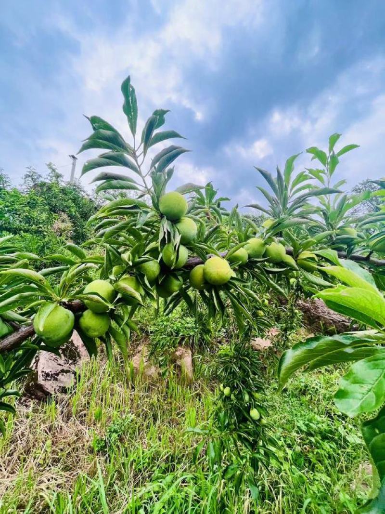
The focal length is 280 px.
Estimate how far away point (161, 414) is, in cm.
117.2
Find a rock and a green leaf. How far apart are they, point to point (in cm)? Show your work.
Rock: at (57, 369), depth ≈ 127.0 cm
Green leaf: at (130, 104), depth ≈ 40.0 cm
Gap across the image ≈ 88.4 cm
Depth gap = 127.0 - 40.0 = 87.0 cm
Distance = sqrt(gap across the image^2 + depth gap^2) = sqrt(88.4^2 + 87.0^2) = 124.0 cm
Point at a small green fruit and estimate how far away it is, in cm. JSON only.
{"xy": [54, 323], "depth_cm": 32.3}
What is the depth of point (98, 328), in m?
0.34
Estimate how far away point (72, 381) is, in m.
1.26
